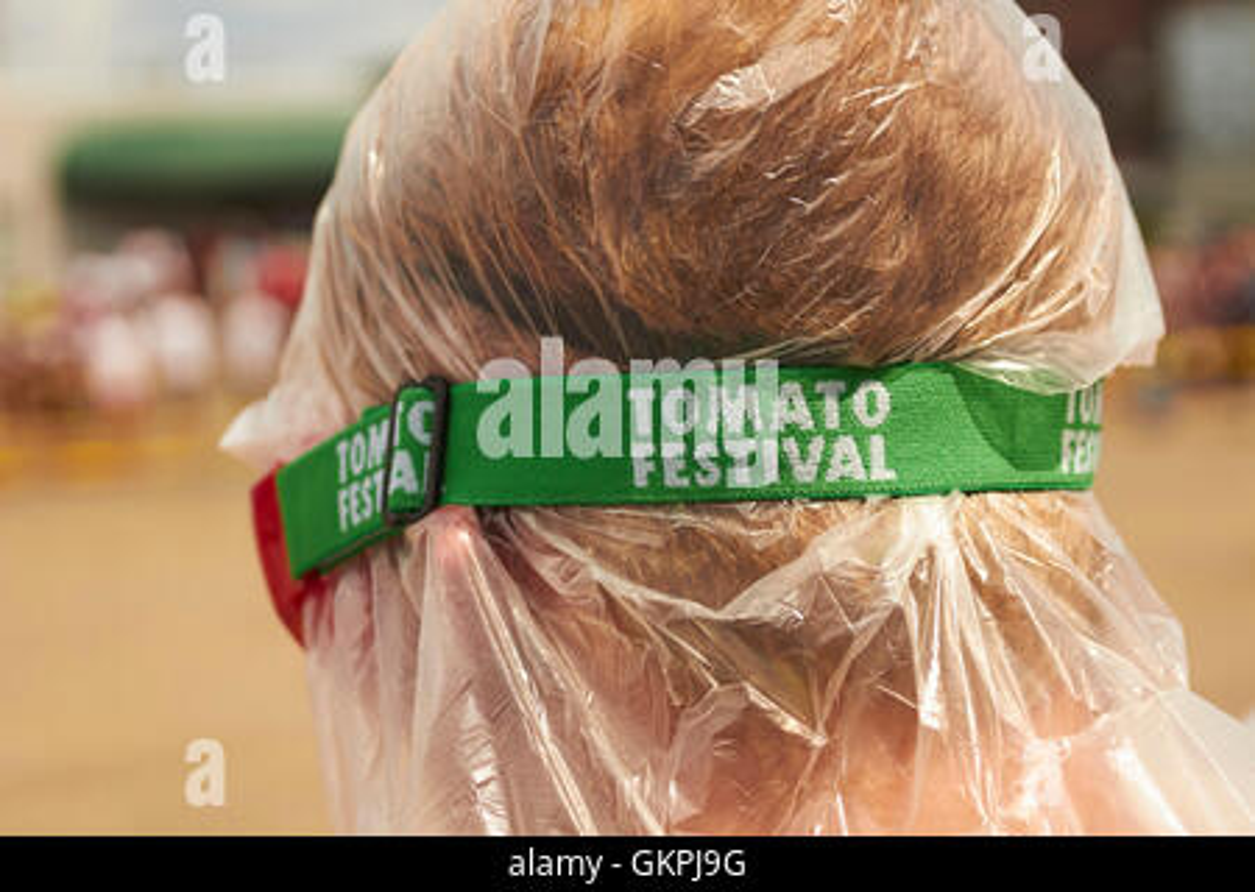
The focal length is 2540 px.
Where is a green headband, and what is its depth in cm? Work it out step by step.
Position in the image: (679, 444)
Opposite edges: (277, 478), (1097, 416)
Span in pixels = sqrt((1097 - 277)^2 + (478 - 416)^2) = 822 px
Physical span: about 16.8 cm
Depth = focal length * physical span / span in pixels = 2540 * 16.8 / 822 = 51.9 cm
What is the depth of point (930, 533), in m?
0.518
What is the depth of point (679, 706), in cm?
52.6
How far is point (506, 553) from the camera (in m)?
0.534
